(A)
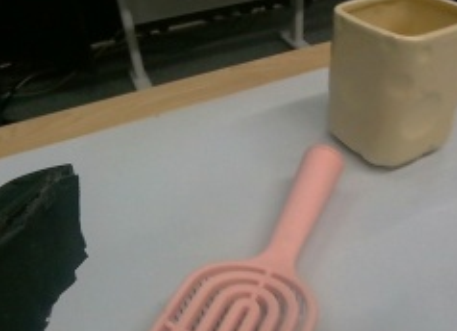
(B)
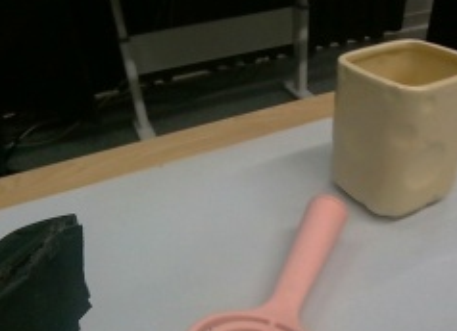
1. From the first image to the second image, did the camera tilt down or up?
up
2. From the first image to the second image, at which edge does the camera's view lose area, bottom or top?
bottom
